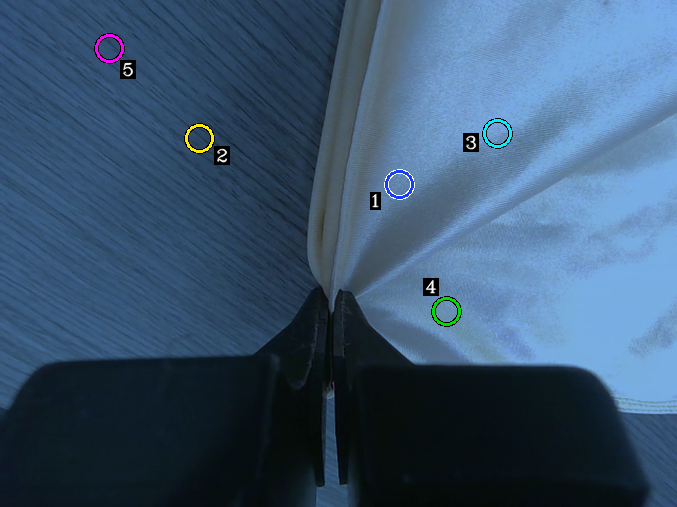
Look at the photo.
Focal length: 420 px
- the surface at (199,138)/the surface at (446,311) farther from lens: The surface at (446,311).
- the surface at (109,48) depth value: 0.118 metres.
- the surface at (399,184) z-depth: 0.140 metres.
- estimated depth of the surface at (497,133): 0.138 metres.
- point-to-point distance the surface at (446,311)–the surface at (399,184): 0.052 metres.
